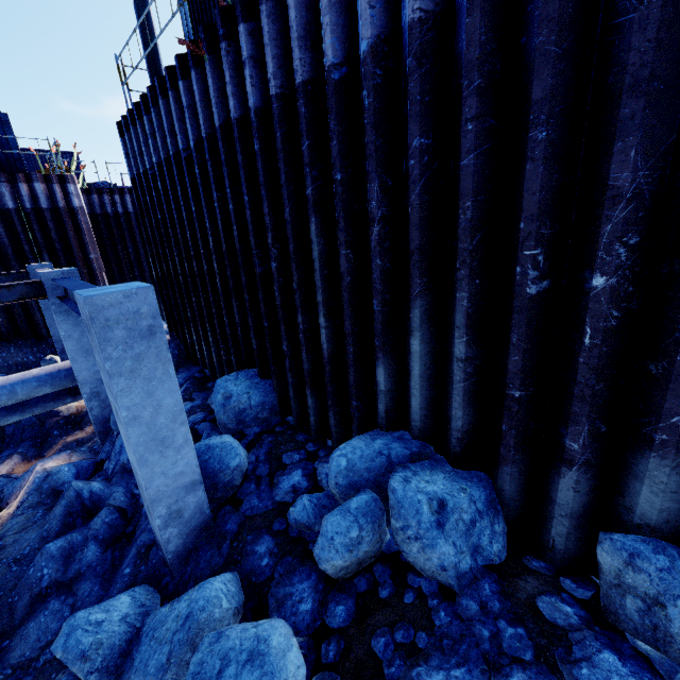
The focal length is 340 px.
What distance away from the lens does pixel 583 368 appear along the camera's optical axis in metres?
2.53

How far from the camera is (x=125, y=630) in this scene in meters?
3.58

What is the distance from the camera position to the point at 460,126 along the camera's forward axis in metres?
2.70

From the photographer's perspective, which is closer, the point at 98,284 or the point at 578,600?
the point at 578,600

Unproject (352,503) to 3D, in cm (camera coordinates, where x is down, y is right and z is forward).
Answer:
(171, 13, 356)

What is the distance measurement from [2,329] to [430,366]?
56.5 feet

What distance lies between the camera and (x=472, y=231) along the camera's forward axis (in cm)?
285

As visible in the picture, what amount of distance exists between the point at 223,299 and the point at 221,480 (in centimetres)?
344

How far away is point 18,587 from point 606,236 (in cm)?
790

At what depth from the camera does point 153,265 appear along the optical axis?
30.5 ft

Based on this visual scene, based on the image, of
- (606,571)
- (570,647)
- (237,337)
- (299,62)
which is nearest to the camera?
(570,647)

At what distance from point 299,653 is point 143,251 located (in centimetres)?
2187

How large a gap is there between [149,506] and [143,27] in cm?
977

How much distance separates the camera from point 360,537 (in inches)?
131

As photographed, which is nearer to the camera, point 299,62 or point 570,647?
point 570,647

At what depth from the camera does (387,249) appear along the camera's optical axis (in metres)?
3.59

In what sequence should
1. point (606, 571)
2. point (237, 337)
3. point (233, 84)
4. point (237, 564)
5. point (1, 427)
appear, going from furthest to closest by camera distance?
point (1, 427), point (237, 337), point (233, 84), point (237, 564), point (606, 571)

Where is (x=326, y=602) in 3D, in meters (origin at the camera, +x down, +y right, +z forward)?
(2.58, -0.13, 3.34)

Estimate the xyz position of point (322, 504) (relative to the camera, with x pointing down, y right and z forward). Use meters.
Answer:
(2.01, -0.21, 4.16)

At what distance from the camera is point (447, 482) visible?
11.3 ft

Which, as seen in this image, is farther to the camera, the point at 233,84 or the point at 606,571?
the point at 233,84

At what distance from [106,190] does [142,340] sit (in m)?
19.5

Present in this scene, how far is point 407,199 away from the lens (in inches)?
128
